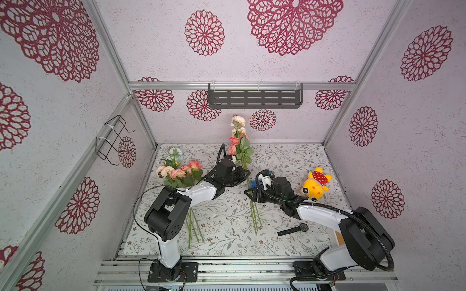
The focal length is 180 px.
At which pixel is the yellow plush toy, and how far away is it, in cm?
(314, 187), 93.3 cm
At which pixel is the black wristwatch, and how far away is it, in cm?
(303, 227), 87.3 cm
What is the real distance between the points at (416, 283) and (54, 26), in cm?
153.1
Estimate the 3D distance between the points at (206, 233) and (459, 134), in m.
0.966
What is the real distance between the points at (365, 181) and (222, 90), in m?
0.869
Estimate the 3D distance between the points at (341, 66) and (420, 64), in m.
0.308
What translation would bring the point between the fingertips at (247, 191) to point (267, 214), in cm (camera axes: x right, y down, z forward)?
10.5, 12.4, 5.2
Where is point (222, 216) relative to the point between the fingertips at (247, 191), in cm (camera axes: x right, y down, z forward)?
-12.3, 13.5, 4.8
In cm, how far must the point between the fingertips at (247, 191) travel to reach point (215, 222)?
22.4
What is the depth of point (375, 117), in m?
0.857
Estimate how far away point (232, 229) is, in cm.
87.3
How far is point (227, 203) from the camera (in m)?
0.964
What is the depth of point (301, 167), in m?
1.109
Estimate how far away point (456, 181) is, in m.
0.547
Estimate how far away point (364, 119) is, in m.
0.925
